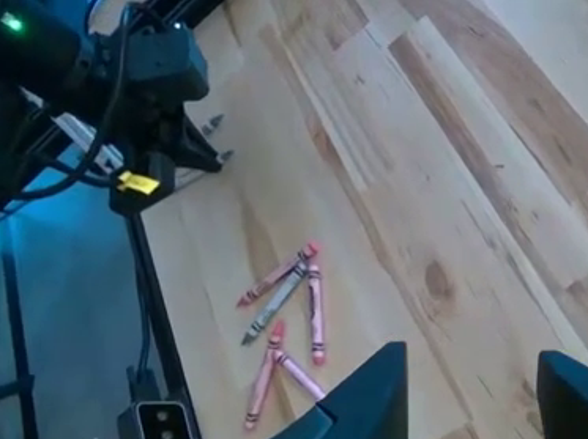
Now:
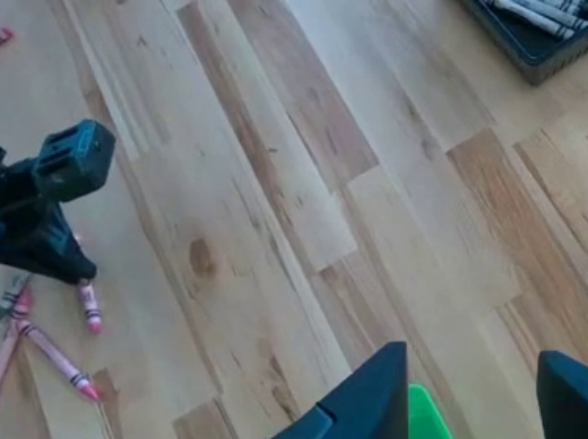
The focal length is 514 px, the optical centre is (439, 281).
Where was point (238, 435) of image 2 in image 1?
out of view
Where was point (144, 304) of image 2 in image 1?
[385, 330]
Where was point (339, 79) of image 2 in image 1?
[564, 85]
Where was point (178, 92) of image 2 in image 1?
[398, 121]
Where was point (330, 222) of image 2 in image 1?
[572, 235]
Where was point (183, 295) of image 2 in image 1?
[423, 319]
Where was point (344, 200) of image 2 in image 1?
[585, 210]
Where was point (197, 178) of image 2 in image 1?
[425, 202]
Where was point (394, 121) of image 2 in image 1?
out of view
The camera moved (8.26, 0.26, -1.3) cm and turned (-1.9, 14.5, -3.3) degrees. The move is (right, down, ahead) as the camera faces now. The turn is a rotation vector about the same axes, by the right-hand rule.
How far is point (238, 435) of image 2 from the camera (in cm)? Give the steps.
In image 1: out of view, so can't triangulate
Depth ≈ 35.0 cm
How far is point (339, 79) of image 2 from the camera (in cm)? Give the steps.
In image 1: (564, 85)
Lens distortion: small
With the camera's turn undone = (564, 85) rotated by (1.9, -14.5, 3.3) degrees = (444, 75)
Shift in x = 444 - 339 = 105 px
Pixels from centre = 444 - 439 = 5 px
Depth = (focal length · move right - pixels from centre · move ahead) / shift = (514 · 8.26 - 5 · (-1.3)) / 105 = (4245.64 - (-6.5)) / 105 = 4252.14 / 105 = 40.5 cm
